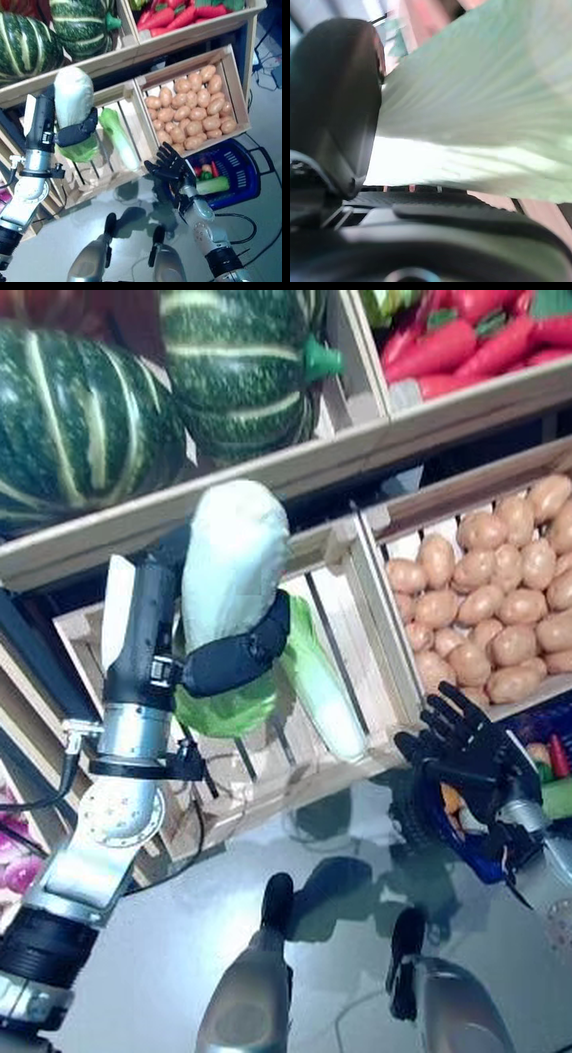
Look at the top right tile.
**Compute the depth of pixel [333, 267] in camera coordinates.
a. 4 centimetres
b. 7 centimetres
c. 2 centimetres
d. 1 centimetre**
a

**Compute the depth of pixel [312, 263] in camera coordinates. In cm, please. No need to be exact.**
4 centimetres

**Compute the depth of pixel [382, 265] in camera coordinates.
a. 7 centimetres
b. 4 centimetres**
b

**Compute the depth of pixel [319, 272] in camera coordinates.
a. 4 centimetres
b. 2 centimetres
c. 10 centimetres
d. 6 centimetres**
a

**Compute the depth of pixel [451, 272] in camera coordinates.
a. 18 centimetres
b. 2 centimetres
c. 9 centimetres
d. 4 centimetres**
d

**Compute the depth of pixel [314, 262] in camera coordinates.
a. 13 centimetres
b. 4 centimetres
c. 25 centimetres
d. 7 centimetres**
b

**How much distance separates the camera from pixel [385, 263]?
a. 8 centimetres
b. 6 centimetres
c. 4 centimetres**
c

